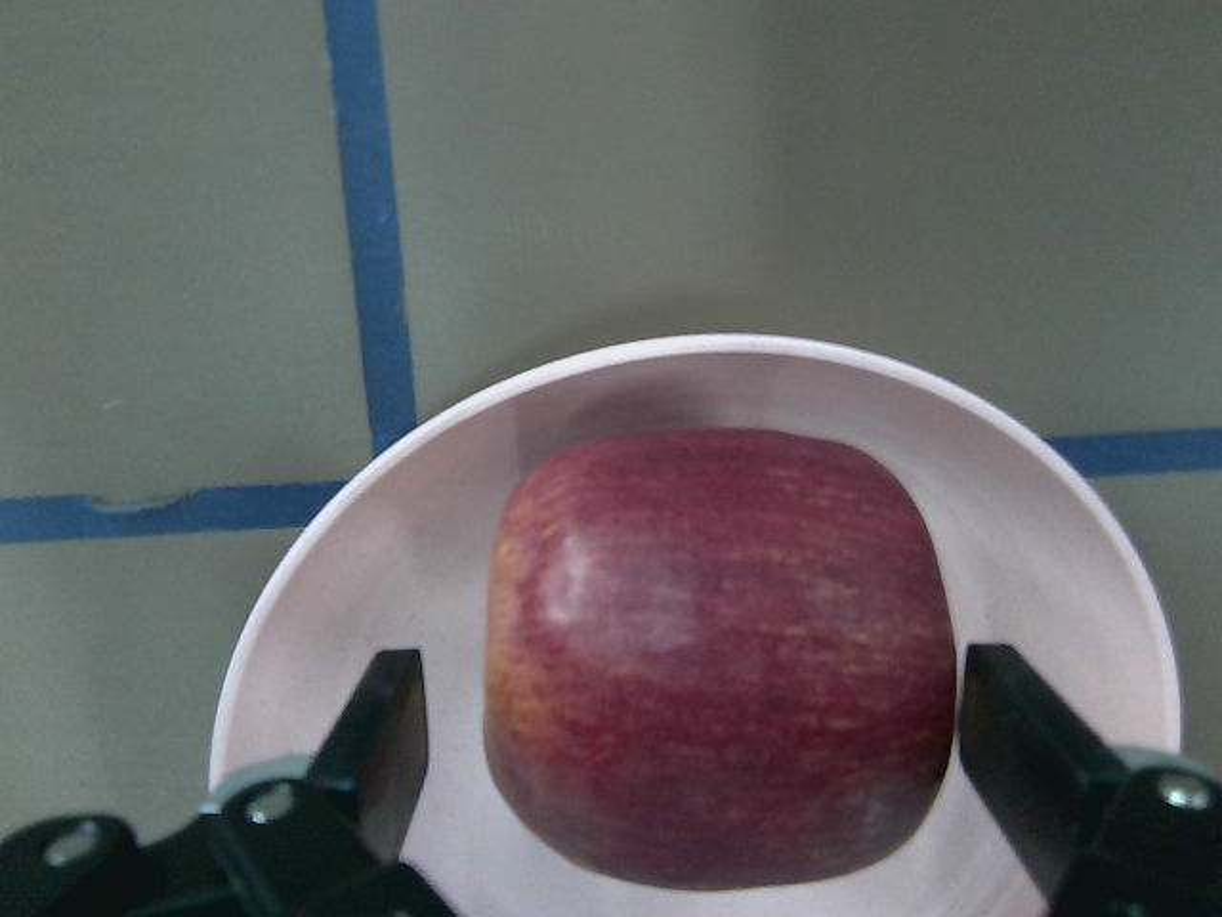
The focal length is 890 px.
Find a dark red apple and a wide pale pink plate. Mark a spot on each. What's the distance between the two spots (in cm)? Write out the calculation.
Dark red apple: pixel (718, 711), depth: about 11.6 cm
Wide pale pink plate: pixel (388, 572), depth: about 17.8 cm
Gap across the image: about 6.0 cm
Depth gap = 17.8 - 11.6 = 6.2 cm
Distance = sqrt(gap across the image^2 + depth gap^2) = sqrt(6.0^2 + 6.2^2) = 8.6 cm
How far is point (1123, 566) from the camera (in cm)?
17.3
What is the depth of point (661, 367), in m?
0.159
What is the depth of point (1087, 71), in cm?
17.5
